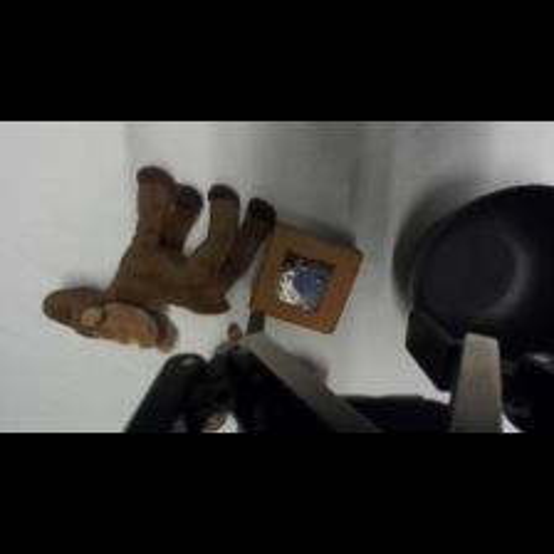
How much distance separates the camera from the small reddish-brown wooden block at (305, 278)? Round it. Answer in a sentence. From the lens, the small reddish-brown wooden block at (305, 278) is about 29 cm away.
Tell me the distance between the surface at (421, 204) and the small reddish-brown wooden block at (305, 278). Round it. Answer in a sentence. The distance of the surface at (421, 204) from the small reddish-brown wooden block at (305, 278) is about 15 cm.
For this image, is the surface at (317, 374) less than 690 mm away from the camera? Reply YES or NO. YES
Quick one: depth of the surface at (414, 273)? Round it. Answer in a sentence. The surface at (414, 273) lies at roughly 28 cm from the camera.
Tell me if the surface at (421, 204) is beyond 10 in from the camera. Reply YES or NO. YES
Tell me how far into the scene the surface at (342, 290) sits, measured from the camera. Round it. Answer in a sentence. The surface at (342, 290) appears at a camera distance of 30 cm.
